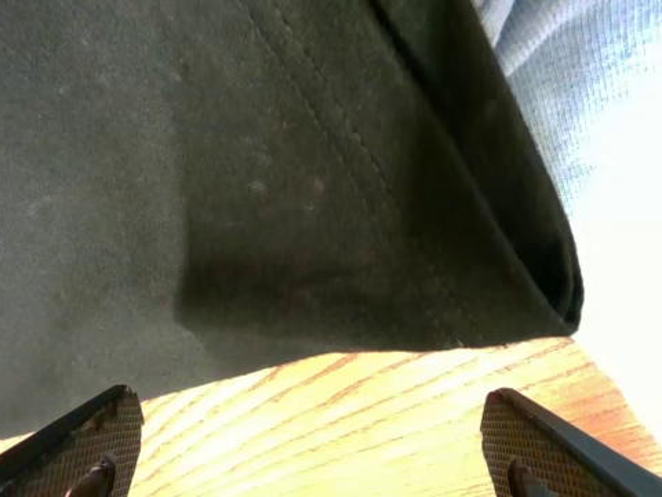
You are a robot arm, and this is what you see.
Now determine: the spot at <57, 351> or the spot at <94, 50>, which is farther from the camera?

the spot at <57, 351>

For this image, determine the depth of the spot at <504, 60>.

approximately 7.6 centimeters

I'd like the distance from the camera to the spot at <502, 120>.

approximately 8.1 centimeters

For this image, determine the depth of the spot at <242, 64>.

approximately 8.3 centimeters

How distant is the spot at <94, 50> from the spot at <57, 351>?

approximately 10.4 centimeters

Please compute the straight-line distance between the spot at <502, 120> and the spot at <242, 64>.

approximately 4.9 centimeters

